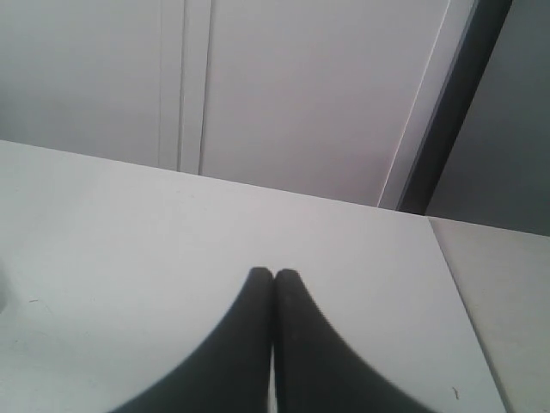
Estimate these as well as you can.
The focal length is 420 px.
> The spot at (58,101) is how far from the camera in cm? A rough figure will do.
~104 centimeters
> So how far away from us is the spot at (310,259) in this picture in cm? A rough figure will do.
~62 centimeters
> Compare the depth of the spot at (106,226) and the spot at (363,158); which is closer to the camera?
the spot at (106,226)
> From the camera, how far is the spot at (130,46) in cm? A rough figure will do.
~95 centimeters
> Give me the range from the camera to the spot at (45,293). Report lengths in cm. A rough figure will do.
~50 centimeters
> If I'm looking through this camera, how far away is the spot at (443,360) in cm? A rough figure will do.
~50 centimeters
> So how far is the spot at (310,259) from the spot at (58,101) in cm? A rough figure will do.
~78 centimeters
